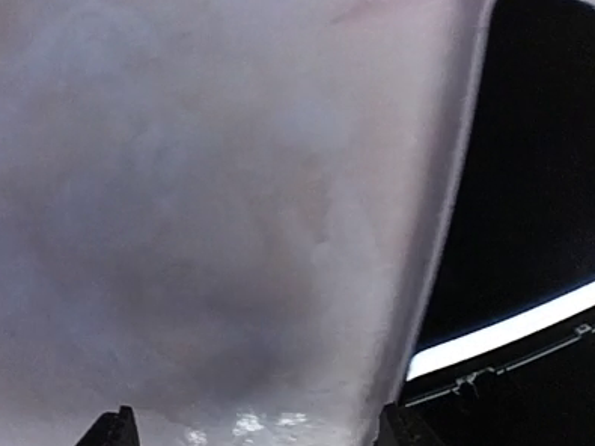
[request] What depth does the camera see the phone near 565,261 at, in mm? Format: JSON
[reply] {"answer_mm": 125}
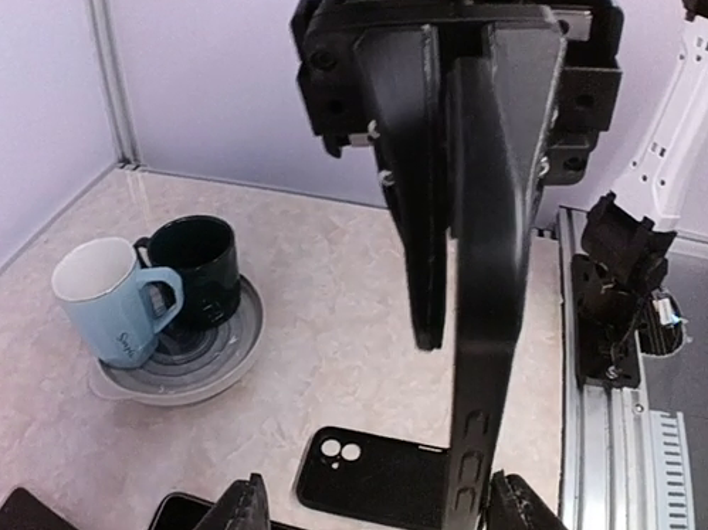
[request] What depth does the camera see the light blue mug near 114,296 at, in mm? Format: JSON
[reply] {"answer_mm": 385}
